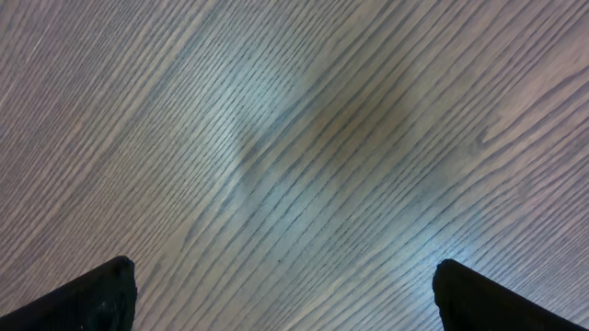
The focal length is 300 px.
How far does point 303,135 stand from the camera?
0.730ft

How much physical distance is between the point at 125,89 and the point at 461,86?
24.5 cm

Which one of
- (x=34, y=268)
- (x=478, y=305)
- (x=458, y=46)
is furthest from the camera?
(x=34, y=268)

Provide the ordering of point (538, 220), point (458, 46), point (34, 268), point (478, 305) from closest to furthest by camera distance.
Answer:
point (478, 305)
point (458, 46)
point (538, 220)
point (34, 268)

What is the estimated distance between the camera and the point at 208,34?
21.1 cm

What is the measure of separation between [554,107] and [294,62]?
7.36 inches

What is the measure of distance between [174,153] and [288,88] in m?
0.101

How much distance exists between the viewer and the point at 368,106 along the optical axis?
0.708ft

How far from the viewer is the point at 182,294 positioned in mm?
256

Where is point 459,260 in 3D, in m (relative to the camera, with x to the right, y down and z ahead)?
(0.134, 0.077, 0.236)

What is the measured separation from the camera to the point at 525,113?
0.212 metres

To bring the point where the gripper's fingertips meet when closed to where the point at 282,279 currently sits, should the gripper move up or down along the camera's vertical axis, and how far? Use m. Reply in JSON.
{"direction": "down", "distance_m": 0.061}

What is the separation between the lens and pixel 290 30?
0.683 feet

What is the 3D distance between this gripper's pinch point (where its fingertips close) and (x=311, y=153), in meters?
0.138

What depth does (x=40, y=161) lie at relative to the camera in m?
0.238

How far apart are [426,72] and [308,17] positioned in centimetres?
9.1

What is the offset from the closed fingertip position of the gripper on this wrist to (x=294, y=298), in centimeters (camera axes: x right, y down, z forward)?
(0.2, 7.8, 15.6)

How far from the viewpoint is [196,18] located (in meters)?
0.210

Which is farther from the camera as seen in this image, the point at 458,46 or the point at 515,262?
the point at 515,262

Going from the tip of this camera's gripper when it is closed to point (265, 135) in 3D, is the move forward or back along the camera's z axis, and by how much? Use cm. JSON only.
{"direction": "forward", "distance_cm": 12.9}

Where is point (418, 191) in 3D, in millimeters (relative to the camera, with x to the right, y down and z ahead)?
(96, 21, 227)

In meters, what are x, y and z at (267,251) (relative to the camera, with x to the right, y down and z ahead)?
(-0.020, 0.071, 0.243)

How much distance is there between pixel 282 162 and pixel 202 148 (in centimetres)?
6.2

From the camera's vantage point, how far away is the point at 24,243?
25.3 centimetres

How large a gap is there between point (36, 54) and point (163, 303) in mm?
222

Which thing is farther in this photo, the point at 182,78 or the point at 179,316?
the point at 179,316

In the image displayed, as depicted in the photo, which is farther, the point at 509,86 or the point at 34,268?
the point at 34,268
